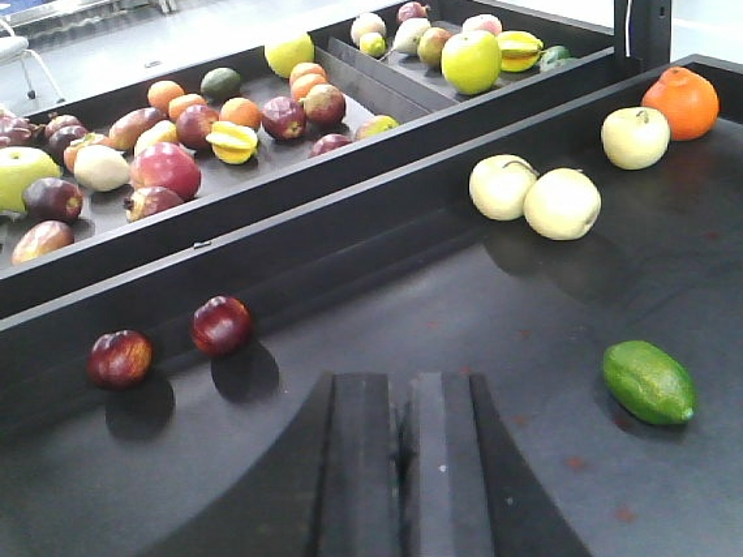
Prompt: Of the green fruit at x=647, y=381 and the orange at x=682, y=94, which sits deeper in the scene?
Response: the orange

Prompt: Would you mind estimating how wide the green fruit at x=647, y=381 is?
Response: 5.3 cm

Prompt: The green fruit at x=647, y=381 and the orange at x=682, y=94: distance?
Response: 49.6 cm

